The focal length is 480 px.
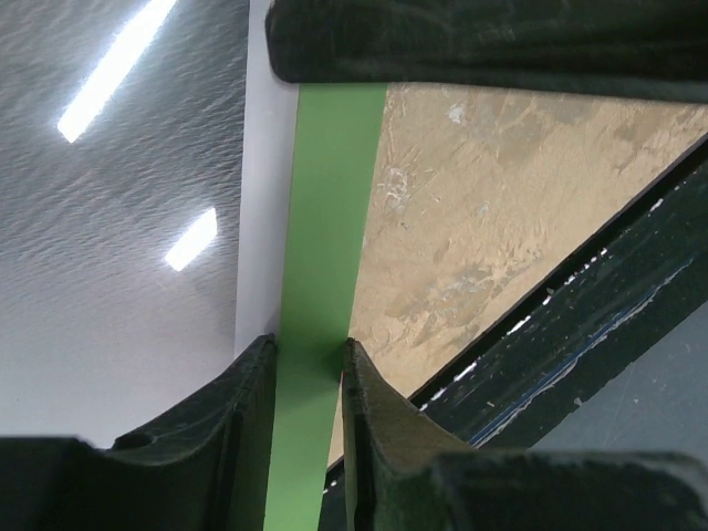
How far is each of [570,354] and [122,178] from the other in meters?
0.301

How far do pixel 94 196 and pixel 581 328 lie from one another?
0.302 m

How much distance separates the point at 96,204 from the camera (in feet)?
0.582

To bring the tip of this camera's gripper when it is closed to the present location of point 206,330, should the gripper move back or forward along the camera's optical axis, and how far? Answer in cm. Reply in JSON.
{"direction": "forward", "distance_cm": 7.1}

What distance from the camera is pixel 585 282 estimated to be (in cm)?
30.9

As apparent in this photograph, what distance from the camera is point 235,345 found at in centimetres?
22.7

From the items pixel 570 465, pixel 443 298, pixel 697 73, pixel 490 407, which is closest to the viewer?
pixel 570 465

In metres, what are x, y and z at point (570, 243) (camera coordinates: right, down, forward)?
(0.128, -0.013, 0.286)

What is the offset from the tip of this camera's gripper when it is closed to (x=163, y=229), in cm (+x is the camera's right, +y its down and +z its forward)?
(-6.4, -4.0, 4.3)

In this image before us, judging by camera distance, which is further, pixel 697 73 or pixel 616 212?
pixel 616 212

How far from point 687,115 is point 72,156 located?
1.027 ft

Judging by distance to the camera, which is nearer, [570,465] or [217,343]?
[570,465]

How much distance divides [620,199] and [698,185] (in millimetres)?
67

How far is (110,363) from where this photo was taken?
0.208 meters

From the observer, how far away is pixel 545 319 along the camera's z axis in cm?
31.1

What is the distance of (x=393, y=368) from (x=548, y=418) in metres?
0.154

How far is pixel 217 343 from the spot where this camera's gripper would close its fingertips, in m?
0.092

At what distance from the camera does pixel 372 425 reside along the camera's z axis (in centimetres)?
8.1

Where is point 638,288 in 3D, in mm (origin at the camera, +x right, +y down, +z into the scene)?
(193, 15, 328)

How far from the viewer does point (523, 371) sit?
12.86 inches

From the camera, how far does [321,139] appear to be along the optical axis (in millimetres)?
114

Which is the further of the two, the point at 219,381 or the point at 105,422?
the point at 105,422

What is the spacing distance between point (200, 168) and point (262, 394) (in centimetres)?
10.9

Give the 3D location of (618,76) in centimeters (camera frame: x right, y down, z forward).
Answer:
(4.0, -2.9, 7.4)

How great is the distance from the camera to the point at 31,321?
188 millimetres

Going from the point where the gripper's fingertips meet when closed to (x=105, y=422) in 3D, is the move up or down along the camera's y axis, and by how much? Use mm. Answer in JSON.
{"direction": "down", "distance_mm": 49}

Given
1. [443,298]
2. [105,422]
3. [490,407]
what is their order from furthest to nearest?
[490,407]
[443,298]
[105,422]
